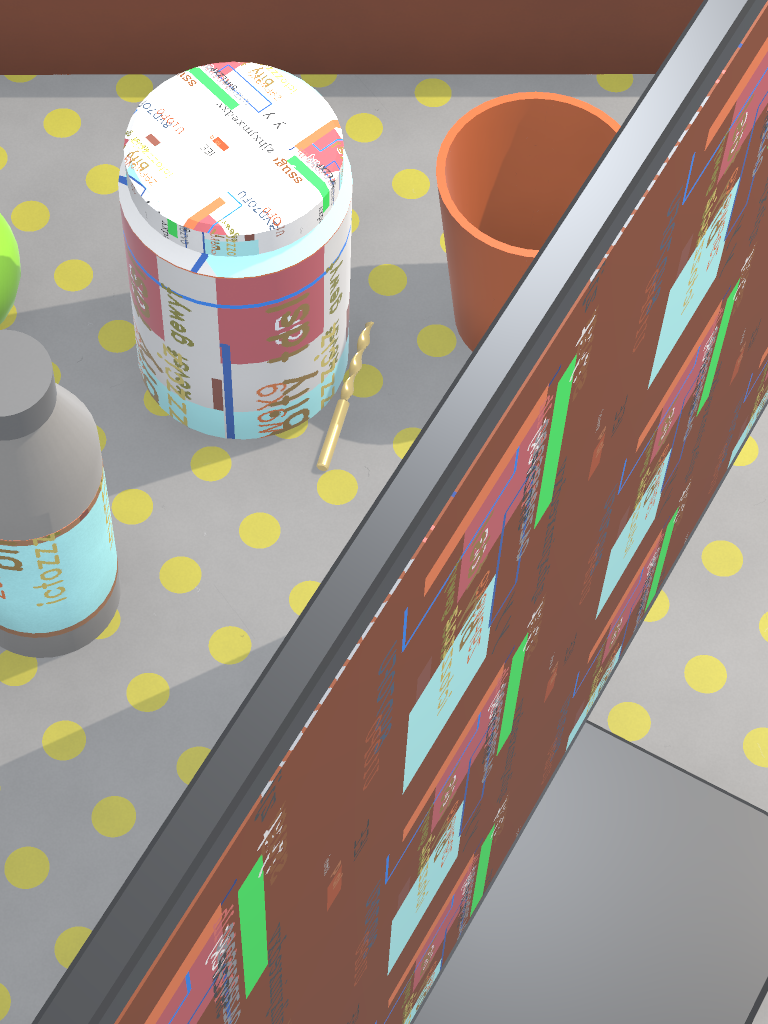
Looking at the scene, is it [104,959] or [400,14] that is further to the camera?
[400,14]

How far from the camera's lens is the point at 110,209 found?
34.52 inches

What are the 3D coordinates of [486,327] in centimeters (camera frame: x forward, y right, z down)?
(82.4, 3.6, -6.4)

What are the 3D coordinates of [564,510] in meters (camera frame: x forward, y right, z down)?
(0.482, 0.037, 0.000)

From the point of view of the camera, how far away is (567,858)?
2.439ft

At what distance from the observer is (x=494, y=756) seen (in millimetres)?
550

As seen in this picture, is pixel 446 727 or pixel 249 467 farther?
pixel 249 467

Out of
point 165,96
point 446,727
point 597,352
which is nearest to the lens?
point 597,352

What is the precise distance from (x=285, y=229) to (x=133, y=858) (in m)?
0.204

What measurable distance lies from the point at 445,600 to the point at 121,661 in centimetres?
38.8

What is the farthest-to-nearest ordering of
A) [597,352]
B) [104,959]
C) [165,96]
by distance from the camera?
1. [165,96]
2. [597,352]
3. [104,959]

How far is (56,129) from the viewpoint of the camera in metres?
0.895

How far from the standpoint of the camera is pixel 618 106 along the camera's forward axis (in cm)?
90.8

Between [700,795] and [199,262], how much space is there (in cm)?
23.2

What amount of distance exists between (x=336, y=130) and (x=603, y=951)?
0.882 feet

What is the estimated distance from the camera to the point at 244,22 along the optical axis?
2.903 ft

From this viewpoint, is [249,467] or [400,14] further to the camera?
[400,14]

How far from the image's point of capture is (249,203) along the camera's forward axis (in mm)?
728

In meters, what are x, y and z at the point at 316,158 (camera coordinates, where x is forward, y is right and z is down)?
(0.737, -0.021, -0.110)

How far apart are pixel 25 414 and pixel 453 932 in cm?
19.1

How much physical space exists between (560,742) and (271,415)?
0.205m

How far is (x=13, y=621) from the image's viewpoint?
0.763 metres

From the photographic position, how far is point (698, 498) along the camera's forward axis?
0.688m
